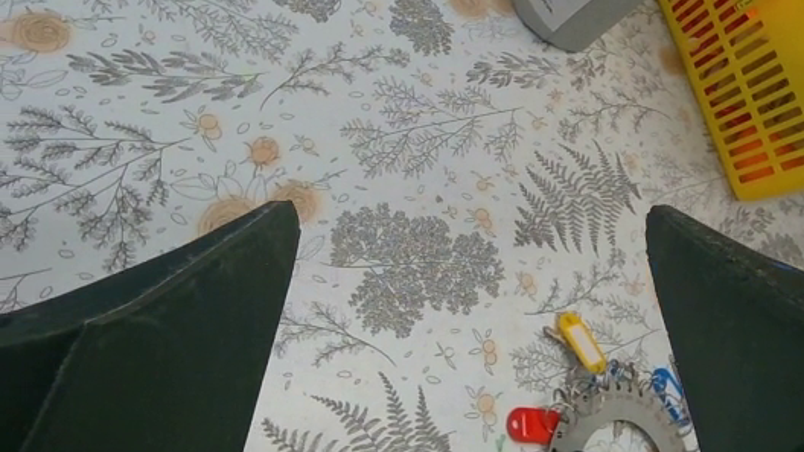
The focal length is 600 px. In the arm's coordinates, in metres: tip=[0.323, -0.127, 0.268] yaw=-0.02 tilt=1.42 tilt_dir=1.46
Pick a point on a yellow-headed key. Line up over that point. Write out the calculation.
Yellow-headed key: at (573, 329)
Where the gripper would land: (243, 363)
Gap right in the picture ≈ 0.228 m
Gap up in the picture ≈ 0.044 m
Picture right, in the arm's axes = (cos(yaw), sin(yaw)) = (cos(-0.02), sin(-0.02)) = (1.000, -0.020)
Picture up, in the arm's axes = (-sin(yaw), cos(yaw)) = (0.020, 1.000)
Move = gap right × picture right + gap up × picture up = 0.228 × (1.000, -0.020) + 0.044 × (0.020, 1.000) = (0.229, 0.039) m
Target = tip + move = (0.323, -0.127) + (0.229, 0.039) = (0.552, -0.088) m
Distance to move = √(0.229² + 0.039²) = 0.232 m
Lined up before moving (within 0.02 m)? 0.232 ≥ 0.02, so no
